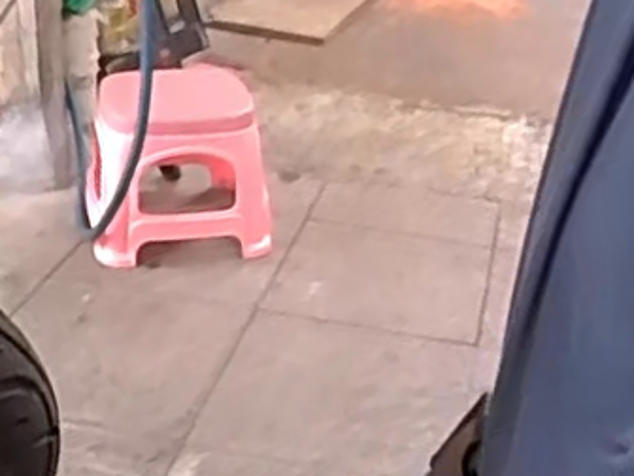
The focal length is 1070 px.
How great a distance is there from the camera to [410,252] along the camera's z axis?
1600mm

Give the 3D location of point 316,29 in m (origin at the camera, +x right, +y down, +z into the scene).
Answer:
(-0.002, -0.470, 2.405)

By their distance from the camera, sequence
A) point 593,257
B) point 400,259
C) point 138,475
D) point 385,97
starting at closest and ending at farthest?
1. point 593,257
2. point 138,475
3. point 400,259
4. point 385,97

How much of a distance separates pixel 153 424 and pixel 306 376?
0.652 ft

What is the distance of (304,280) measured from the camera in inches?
59.10

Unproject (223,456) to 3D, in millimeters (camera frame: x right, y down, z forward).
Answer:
(-100, 233, 1152)

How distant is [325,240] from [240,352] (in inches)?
13.22

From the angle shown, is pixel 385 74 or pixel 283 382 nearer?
pixel 283 382

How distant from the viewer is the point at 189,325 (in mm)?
1378

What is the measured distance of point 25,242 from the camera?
1.541 m

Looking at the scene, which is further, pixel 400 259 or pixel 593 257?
pixel 400 259

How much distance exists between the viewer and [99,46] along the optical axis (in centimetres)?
192.4

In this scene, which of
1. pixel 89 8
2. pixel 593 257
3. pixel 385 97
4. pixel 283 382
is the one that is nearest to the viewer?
pixel 593 257

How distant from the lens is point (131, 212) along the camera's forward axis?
4.928 ft

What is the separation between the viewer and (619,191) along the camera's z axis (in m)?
0.247

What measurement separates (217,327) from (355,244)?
0.316 metres

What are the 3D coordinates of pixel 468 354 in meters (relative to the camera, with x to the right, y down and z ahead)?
(0.190, 0.145, 1.344)

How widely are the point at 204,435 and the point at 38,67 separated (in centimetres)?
80.6

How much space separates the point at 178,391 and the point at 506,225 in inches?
25.34

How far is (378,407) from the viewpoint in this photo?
124.1 cm

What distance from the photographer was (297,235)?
5.343 ft

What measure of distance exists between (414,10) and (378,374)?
1.528 metres

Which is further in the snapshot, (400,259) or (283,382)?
(400,259)
